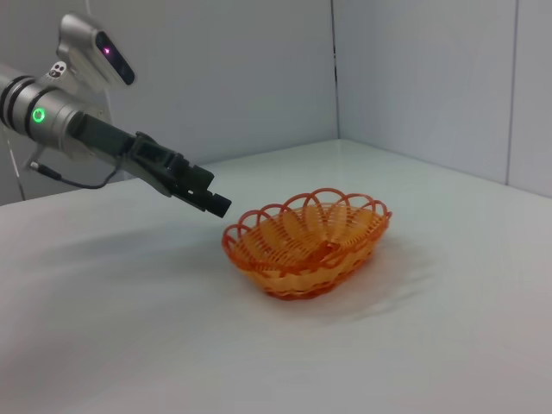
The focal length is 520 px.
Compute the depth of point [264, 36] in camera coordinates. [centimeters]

86.0

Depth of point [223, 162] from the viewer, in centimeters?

88.3

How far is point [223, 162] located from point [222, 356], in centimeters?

55.8

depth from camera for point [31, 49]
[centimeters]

99.2

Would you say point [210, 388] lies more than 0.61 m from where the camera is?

no

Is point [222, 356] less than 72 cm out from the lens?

yes

